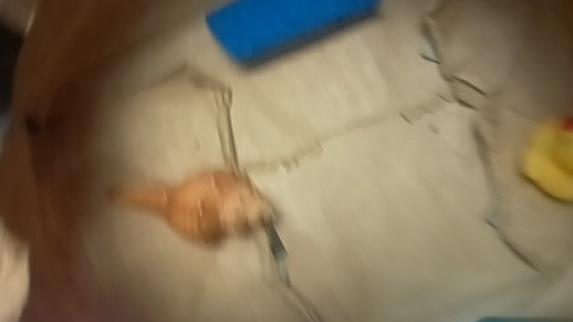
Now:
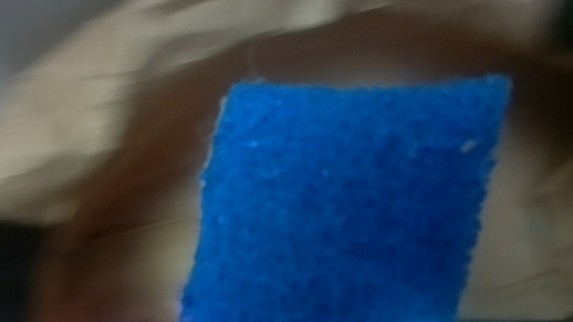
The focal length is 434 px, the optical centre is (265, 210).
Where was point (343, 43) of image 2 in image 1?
out of view
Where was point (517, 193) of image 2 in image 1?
[409, 30]
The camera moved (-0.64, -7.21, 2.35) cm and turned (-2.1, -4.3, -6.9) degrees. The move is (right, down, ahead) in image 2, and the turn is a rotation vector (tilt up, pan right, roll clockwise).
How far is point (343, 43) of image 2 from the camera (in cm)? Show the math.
Same point in image 1: out of view, so can't triangulate
Depth ≈ 15.3 cm
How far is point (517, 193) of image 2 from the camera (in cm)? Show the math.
Same point in image 1: (409, 30)
Lens distortion: too large to triangulate
Depth ≈ 15.9 cm
